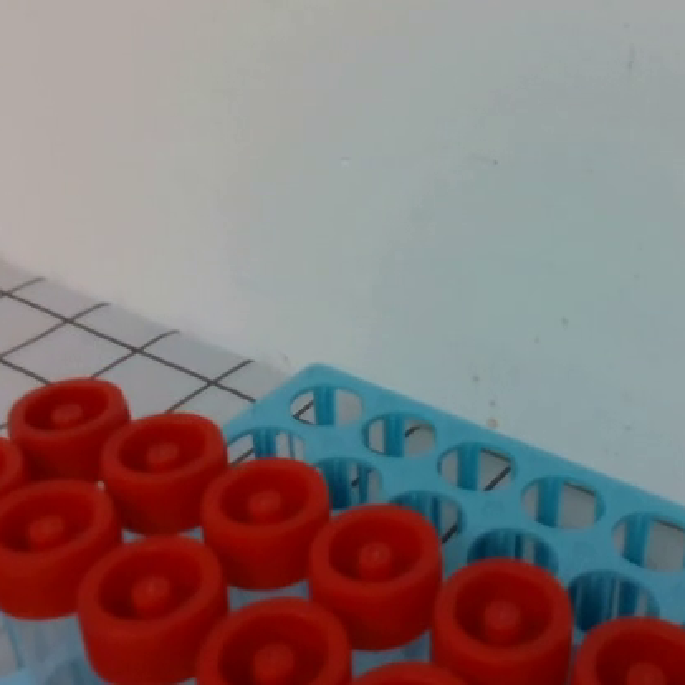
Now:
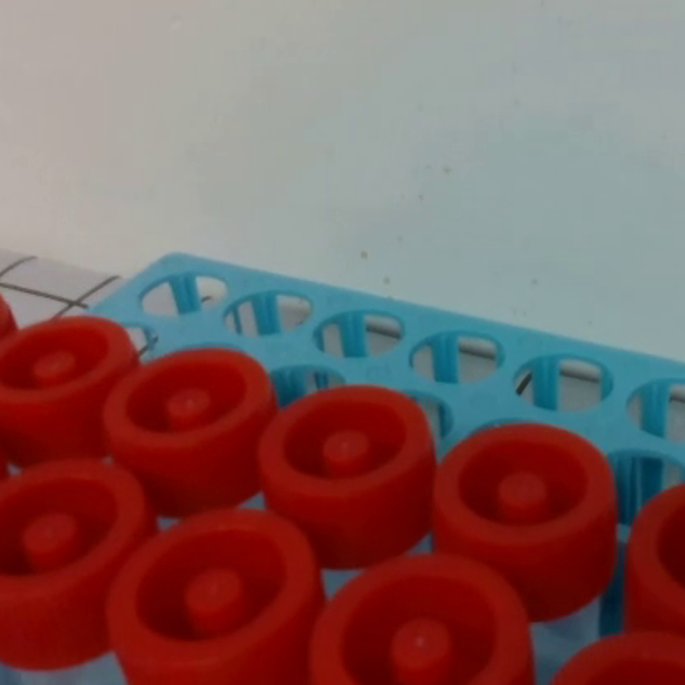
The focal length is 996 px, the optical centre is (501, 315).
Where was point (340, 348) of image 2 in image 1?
[456, 475]
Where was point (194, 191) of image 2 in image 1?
[334, 301]
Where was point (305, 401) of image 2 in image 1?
[469, 567]
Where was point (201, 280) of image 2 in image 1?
[340, 393]
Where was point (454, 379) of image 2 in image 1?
[555, 522]
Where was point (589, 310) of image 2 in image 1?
[676, 462]
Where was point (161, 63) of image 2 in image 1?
[327, 193]
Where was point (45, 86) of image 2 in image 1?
[219, 194]
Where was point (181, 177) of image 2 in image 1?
[324, 288]
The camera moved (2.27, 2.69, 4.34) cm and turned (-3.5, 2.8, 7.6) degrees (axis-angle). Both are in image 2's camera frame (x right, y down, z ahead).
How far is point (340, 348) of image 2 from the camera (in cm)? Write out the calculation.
Match in image 1: (456, 475)
Lens distortion: small
Corrected for the turn = (456, 475) rotated by (3.5, -2.8, -7.6) degrees = (425, 421)
Disparity in x = 425 − 340 = 85 px
Pixels from centre = 425 − 501 = -76 px
Depth = (focal length × move right − pixels from centre × move ahead) / disparity = (996 × 2.27 − (-76) × 4.34) / 85 = (2260.92 − (-329.84)) / 85 = 2590.76 / 85 = 30.5 cm
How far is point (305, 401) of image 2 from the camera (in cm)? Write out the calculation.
Match in image 1: (469, 567)
Lens distortion: small
Corrected for the turn = (469, 567) rotated by (3.5, -2.8, -7.6) degrees = (450, 509)
Disparity in x = 450 − 305 = 145 px
Pixels from centre = 450 − 501 = -51 px
Depth = (focal length × move right − pixels from centre × move ahead) / disparity = (996 × 2.27 − (-51) × 4.34) / 145 = (2260.92 − (-221.34)) / 145 = 2482.26 / 145 = 17.1 cm
